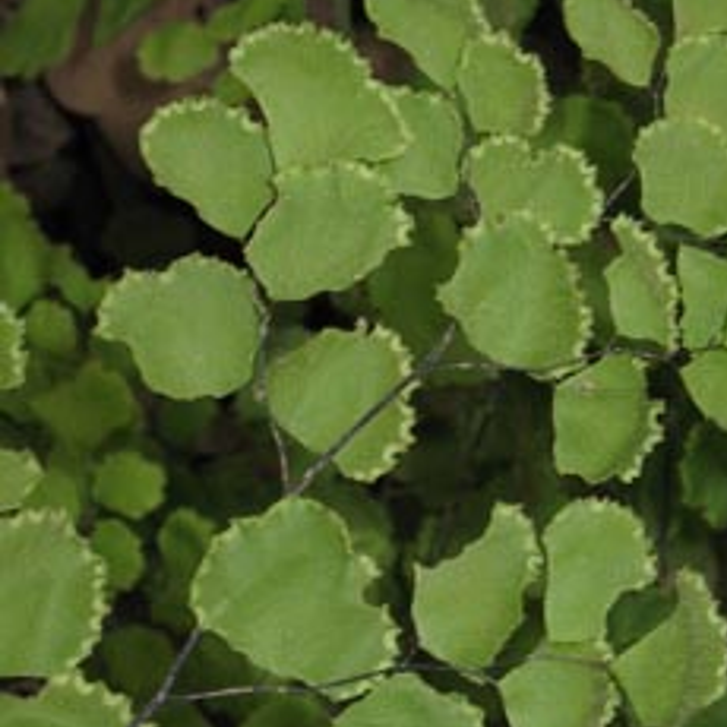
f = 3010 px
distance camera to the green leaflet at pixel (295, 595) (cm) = 21.2
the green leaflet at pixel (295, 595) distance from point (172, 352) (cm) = 2.3
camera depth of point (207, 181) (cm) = 22.7
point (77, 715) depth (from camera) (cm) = 20.7
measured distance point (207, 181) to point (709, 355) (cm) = 4.3
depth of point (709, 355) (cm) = 24.0
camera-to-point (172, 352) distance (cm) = 22.4
